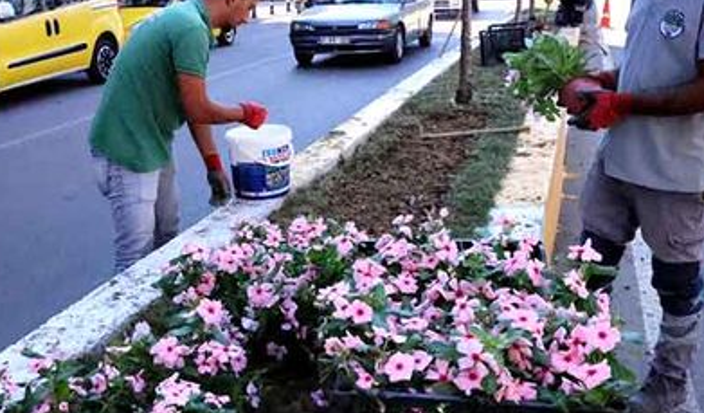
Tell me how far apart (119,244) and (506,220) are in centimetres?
192

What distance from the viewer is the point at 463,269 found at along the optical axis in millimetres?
2736

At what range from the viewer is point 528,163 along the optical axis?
6.15 metres

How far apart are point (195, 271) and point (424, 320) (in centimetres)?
111

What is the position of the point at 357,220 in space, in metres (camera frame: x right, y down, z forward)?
(0.03, 0.08, 5.04)

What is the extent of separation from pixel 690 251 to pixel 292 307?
1.42 m

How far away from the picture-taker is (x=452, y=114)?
821cm

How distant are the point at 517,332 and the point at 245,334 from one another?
109cm

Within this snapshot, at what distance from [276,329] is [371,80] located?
426 inches

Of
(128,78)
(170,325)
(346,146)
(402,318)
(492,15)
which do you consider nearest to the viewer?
(402,318)

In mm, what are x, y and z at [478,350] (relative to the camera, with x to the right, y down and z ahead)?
(270, 310, 1929)

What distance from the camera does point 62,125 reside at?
10.5 m

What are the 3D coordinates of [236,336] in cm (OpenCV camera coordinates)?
(-37, 41, 280)

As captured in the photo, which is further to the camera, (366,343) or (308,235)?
(308,235)

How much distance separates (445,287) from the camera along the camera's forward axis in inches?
101

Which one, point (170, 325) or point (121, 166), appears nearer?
point (170, 325)

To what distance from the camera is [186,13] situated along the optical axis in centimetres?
369

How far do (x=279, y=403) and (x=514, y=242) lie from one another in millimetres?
919

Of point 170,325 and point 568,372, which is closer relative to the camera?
point 568,372

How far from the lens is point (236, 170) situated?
185 inches

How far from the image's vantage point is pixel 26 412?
7.61 ft

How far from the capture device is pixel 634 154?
3.11 m

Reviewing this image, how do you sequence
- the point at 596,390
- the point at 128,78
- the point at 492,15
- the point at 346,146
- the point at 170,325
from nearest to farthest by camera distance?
the point at 596,390, the point at 170,325, the point at 128,78, the point at 346,146, the point at 492,15
